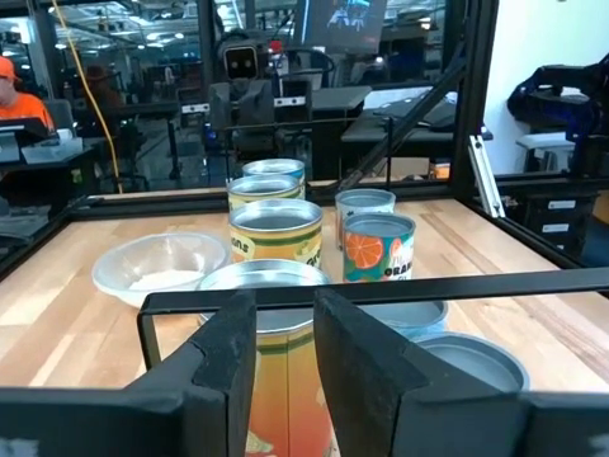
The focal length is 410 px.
Relative to the jaws, the side-to-side position of the can at pixel x=377, y=253 is 10 centimetres to the right.
The approach-axis offset between the TCP and the can at pixel x=377, y=253 is 23 centimetres.
